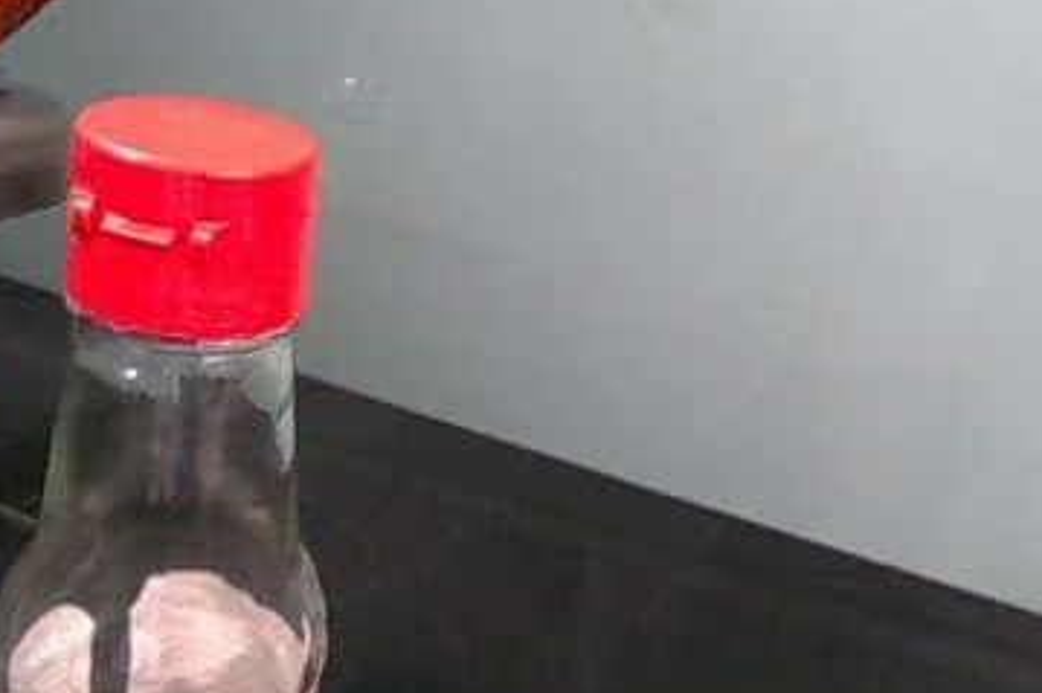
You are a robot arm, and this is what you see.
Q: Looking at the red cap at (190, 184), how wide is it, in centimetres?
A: 2.8 centimetres.
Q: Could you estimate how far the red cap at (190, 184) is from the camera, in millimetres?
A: 131 millimetres.
